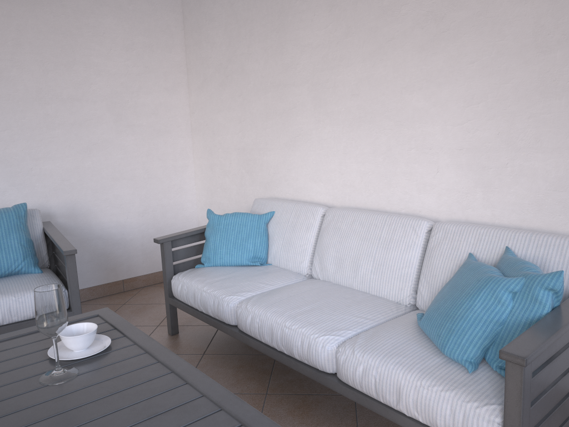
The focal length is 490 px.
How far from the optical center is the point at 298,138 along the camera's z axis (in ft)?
10.00

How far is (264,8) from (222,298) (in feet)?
6.10

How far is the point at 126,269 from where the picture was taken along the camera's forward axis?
3.83 m

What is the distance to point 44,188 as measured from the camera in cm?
340

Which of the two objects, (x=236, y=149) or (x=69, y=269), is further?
(x=236, y=149)

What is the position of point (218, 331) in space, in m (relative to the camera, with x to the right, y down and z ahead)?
(-0.40, 0.71, 3.00)

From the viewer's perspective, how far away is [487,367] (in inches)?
61.7

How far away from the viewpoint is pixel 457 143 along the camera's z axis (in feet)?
7.30

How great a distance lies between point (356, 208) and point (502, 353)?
1.54 m

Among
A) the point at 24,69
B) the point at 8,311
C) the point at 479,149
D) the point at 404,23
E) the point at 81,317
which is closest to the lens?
the point at 81,317

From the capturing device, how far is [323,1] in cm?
273

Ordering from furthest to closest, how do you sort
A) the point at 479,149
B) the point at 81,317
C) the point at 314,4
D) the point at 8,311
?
the point at 314,4
the point at 8,311
the point at 479,149
the point at 81,317

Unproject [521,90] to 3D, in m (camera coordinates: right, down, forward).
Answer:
(0.95, -0.49, 1.97)

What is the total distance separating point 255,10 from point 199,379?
2.51m

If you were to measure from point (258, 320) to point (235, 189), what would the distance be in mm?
1627

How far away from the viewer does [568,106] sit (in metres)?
1.85

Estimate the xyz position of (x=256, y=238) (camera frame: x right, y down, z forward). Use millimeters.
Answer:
(-162, 145, 2894)

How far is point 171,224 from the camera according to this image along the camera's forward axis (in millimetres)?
4035

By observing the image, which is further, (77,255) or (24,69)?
(77,255)

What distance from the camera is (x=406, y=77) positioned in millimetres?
2380

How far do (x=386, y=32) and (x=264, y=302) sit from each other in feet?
4.74

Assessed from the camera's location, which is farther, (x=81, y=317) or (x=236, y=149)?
(x=236, y=149)

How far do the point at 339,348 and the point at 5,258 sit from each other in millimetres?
2063
